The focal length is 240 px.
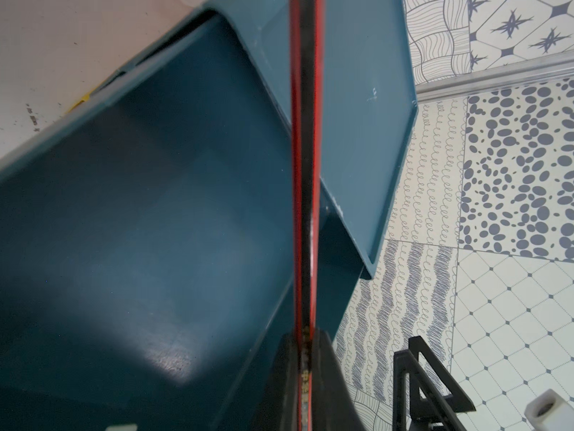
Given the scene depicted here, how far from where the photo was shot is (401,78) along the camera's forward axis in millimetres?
224

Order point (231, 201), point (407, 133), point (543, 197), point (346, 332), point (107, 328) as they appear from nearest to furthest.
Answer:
point (107, 328) → point (231, 201) → point (407, 133) → point (543, 197) → point (346, 332)

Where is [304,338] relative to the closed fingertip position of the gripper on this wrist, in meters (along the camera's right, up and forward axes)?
(-0.001, 0.010, -0.014)

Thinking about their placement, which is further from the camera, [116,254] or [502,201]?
[502,201]

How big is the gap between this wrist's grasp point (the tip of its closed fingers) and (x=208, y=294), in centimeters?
8.9

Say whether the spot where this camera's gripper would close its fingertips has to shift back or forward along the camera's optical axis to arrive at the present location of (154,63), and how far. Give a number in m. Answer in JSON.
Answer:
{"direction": "back", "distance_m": 0.020}

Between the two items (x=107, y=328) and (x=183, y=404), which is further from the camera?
(x=183, y=404)

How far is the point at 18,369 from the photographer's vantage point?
105mm

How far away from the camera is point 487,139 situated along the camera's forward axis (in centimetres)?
48.0

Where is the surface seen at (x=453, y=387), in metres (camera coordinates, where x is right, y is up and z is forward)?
(0.183, -0.175, 0.255)

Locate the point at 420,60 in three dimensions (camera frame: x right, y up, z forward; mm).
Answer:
(280, 303, 478)

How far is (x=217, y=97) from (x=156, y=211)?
0.241 feet

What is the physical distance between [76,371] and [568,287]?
0.63 m

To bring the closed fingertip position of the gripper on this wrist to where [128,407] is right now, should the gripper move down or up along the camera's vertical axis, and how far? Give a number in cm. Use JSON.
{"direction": "down", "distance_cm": 4.7}

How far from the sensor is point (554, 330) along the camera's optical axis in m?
0.39

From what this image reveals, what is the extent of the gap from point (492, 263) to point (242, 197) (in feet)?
1.73

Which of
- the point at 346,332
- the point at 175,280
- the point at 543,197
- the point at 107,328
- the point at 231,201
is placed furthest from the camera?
the point at 346,332

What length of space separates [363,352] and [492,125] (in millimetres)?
566

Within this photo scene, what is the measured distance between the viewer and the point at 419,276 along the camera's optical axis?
53.5cm

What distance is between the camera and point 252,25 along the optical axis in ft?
0.27

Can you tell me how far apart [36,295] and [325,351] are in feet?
0.39

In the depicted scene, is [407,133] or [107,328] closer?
[107,328]

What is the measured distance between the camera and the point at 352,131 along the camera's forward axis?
0.504 ft

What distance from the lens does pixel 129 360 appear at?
0.13m

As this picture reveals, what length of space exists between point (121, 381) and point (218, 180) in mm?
112

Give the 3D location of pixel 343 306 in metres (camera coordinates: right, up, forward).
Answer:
(0.045, -0.066, 0.187)

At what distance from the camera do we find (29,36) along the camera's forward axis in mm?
203
